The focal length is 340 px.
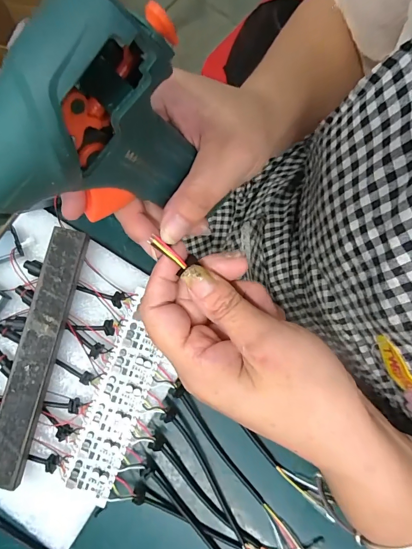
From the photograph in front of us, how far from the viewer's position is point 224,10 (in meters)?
1.285

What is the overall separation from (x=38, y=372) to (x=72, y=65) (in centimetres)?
22.5

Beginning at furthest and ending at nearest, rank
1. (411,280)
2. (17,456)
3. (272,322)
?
(17,456) > (411,280) > (272,322)

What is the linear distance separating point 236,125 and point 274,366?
0.118 metres

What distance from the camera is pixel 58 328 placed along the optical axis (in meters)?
0.258

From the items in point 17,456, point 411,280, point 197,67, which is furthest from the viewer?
point 197,67

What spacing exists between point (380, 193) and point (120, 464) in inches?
10.33

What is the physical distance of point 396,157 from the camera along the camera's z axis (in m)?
0.198

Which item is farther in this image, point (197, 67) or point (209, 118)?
point (197, 67)

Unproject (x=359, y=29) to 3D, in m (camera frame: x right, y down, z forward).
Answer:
(0.105, -0.177, 0.277)

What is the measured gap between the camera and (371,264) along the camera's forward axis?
0.708ft

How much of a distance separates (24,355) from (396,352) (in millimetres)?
261

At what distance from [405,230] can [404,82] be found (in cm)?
7.6

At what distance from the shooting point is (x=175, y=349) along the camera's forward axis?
0.540 feet

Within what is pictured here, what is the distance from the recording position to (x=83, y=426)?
0.848ft

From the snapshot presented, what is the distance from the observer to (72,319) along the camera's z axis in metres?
0.281

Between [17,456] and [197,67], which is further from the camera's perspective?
[197,67]

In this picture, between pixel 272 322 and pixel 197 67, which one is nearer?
pixel 272 322

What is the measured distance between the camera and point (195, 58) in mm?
1279

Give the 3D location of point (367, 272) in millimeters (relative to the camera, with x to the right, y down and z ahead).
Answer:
(91, 0, 220)

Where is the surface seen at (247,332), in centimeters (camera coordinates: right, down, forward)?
(1.6, 2.8, 16.1)

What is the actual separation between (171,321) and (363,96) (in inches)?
6.79

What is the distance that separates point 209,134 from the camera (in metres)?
0.176
